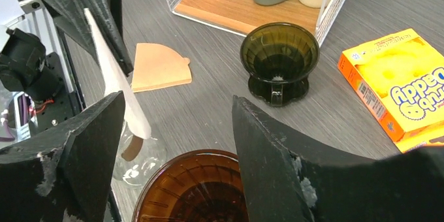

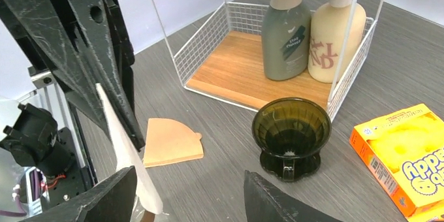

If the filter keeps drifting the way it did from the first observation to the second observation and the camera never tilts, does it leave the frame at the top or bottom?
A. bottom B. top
A. bottom
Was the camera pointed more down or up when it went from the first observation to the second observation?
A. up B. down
A. up
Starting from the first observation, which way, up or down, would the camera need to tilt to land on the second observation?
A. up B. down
A. up
